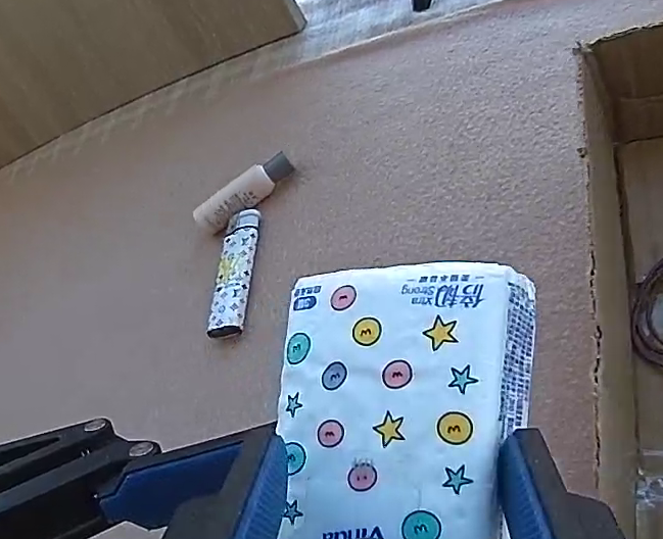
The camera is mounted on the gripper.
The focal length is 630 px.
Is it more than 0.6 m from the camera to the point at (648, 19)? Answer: No.
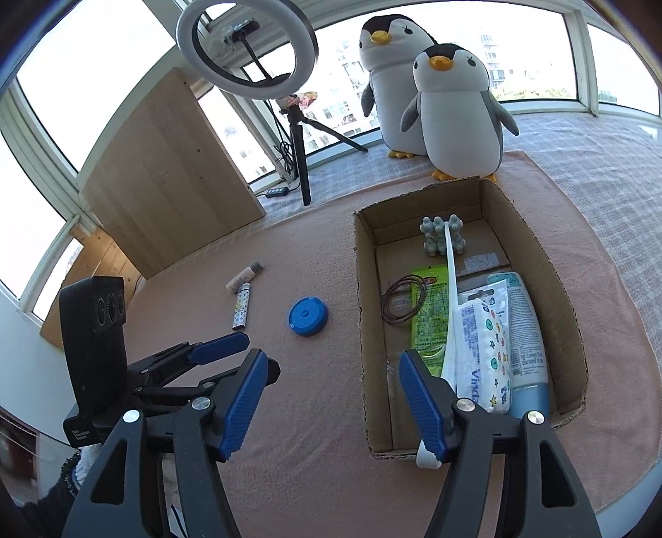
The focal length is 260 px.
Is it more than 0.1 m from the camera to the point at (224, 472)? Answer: Yes.
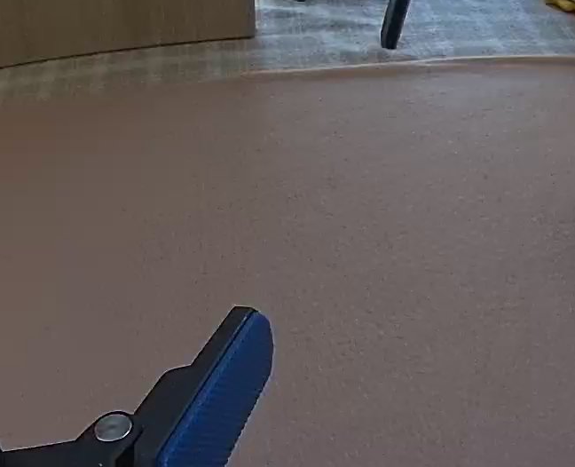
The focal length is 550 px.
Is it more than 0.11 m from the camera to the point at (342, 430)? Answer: Yes.
